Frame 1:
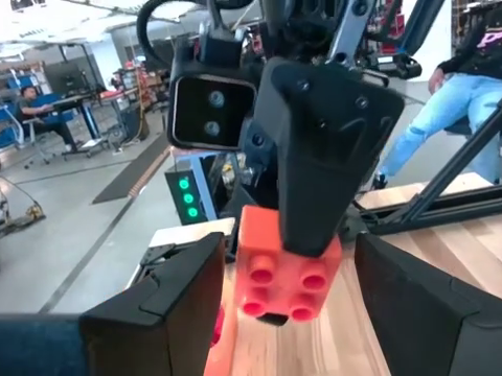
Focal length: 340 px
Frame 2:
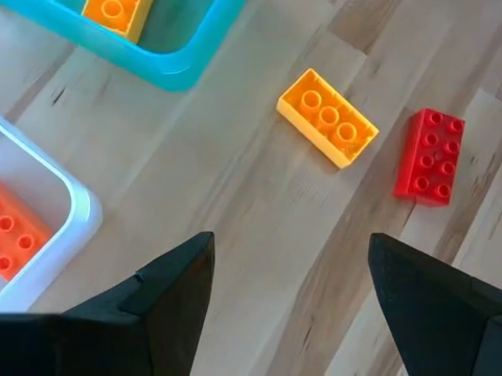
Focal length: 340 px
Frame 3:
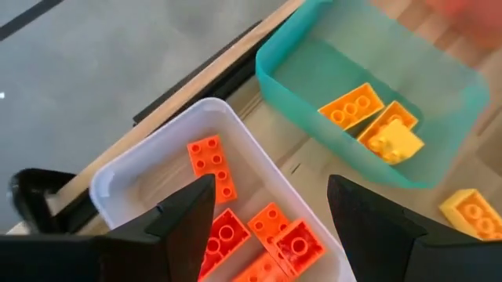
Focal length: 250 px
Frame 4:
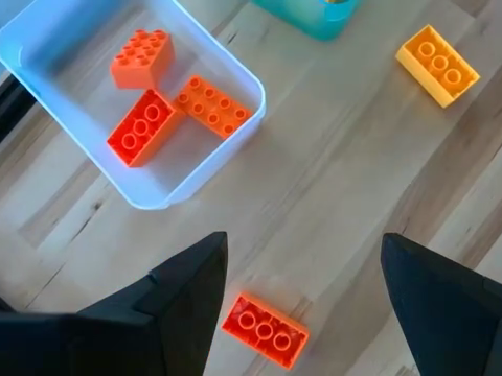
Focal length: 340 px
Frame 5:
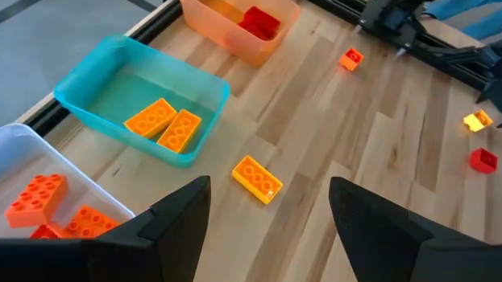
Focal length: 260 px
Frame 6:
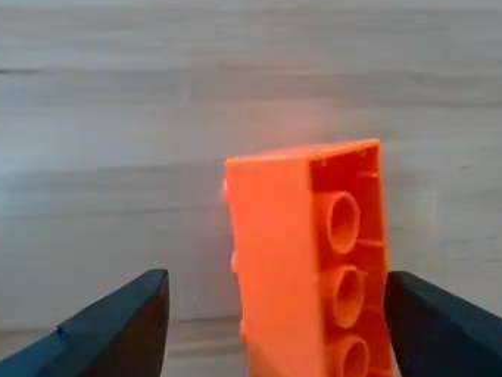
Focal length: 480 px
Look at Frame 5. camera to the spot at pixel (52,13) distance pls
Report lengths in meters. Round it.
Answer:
1.5
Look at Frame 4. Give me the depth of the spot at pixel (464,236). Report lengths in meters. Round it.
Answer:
0.3
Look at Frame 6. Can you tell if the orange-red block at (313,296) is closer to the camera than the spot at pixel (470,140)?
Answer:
yes
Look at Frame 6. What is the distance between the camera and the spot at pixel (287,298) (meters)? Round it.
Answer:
0.1
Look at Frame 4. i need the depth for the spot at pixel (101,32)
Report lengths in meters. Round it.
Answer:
0.3
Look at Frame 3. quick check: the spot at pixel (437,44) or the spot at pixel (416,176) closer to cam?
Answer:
spot at pixel (416,176)
